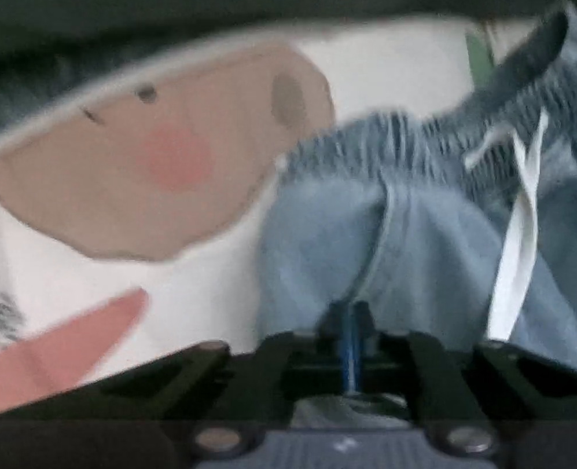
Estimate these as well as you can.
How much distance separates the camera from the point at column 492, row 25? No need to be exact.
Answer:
32 centimeters
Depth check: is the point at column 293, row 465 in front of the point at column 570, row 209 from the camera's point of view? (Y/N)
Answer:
Y
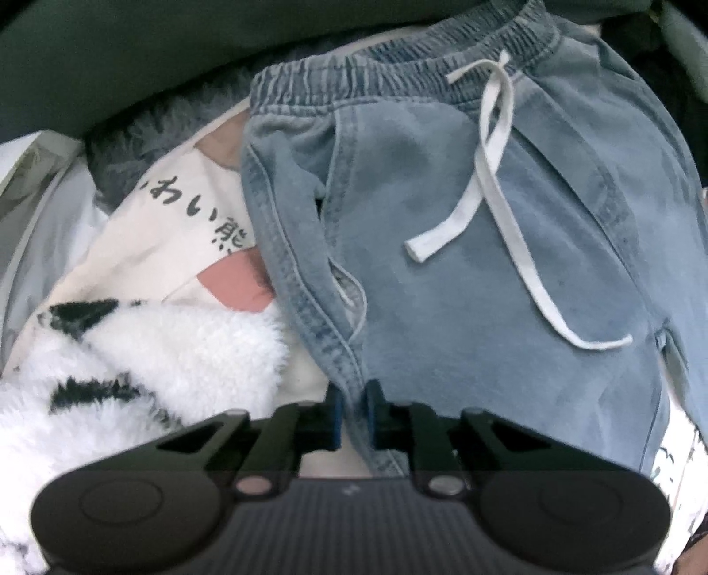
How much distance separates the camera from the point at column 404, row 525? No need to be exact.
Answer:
4 centimeters
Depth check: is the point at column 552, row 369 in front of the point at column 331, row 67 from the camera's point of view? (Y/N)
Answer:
N
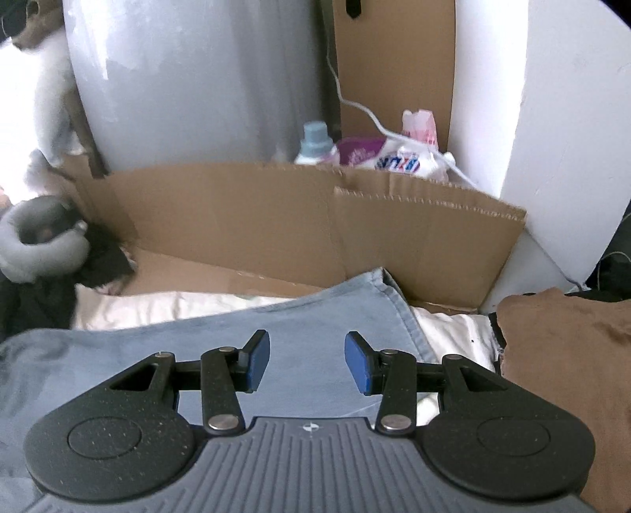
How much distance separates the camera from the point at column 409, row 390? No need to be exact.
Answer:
7 centimeters
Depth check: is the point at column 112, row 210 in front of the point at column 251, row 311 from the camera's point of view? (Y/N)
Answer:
N
